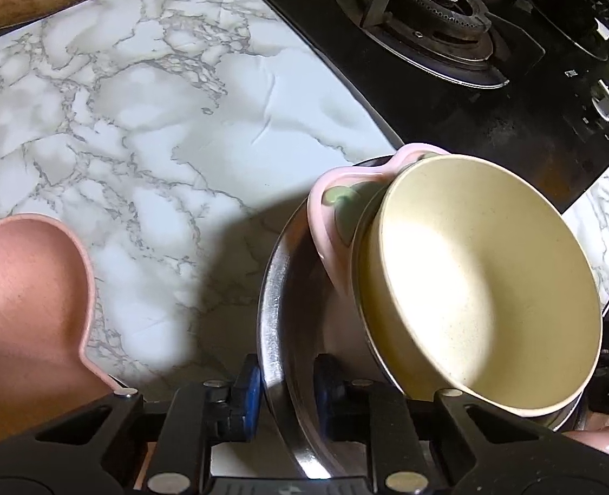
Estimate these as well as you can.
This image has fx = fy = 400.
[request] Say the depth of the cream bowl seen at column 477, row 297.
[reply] 17.7 centimetres
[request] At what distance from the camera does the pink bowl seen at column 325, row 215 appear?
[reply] 14.5 centimetres
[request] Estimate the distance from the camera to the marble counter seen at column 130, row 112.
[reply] 24.0 centimetres
